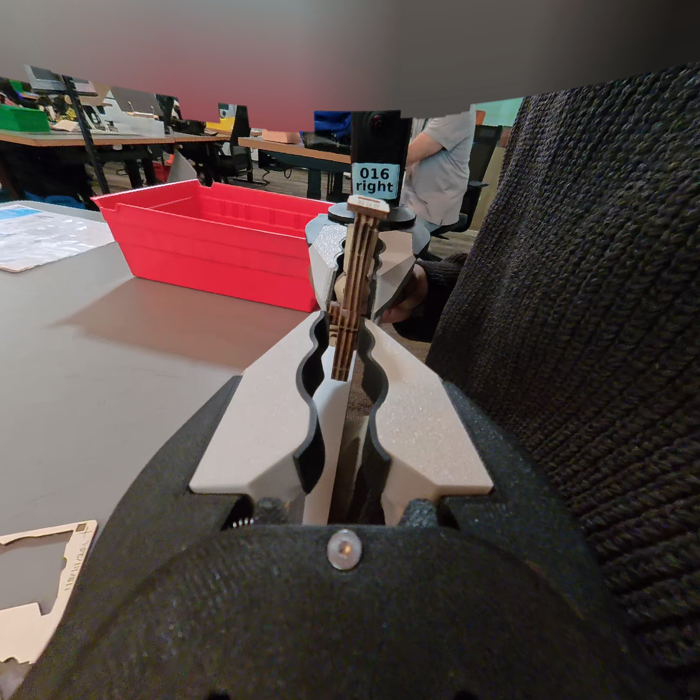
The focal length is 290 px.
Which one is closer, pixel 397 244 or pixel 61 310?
pixel 397 244

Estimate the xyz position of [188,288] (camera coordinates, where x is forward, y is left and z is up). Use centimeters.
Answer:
(41.7, 22.9, 8.8)

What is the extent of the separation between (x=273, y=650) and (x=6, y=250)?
0.663 meters

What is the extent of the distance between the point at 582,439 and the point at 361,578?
0.089 metres

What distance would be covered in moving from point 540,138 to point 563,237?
0.200 ft

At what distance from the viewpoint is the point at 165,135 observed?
254.5cm

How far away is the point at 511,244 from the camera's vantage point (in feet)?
0.564

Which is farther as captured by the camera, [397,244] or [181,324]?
[181,324]

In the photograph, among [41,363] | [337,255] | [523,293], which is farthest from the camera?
[41,363]

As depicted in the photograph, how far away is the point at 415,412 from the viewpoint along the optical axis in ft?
0.271

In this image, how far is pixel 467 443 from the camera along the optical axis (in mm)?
74

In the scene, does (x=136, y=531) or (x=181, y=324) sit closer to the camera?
(x=136, y=531)

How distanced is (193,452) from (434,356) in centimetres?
20.2

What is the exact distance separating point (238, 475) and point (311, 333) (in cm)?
6.2

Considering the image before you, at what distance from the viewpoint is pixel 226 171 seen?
3366mm

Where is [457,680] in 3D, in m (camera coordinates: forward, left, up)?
(0.038, -0.014, -0.043)

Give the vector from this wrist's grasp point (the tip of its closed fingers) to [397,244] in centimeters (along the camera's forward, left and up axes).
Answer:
(4.9, -3.3, 5.8)

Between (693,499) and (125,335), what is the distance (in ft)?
1.347

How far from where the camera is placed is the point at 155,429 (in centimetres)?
23.3

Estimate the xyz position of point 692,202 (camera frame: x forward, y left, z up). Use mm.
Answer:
(72, -84, 36)

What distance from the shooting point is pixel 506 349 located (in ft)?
0.464

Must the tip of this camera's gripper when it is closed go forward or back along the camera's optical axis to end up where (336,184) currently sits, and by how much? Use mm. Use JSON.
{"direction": "forward", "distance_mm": 2270}

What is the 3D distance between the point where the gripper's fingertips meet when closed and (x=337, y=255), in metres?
0.053

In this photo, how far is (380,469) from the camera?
73mm

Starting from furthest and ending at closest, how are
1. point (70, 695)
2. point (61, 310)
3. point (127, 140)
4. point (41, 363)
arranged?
1. point (127, 140)
2. point (61, 310)
3. point (41, 363)
4. point (70, 695)

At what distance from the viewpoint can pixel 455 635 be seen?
0.041 metres

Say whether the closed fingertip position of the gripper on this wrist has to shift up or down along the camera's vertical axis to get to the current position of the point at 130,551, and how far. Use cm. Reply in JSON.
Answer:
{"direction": "down", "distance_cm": 5.1}
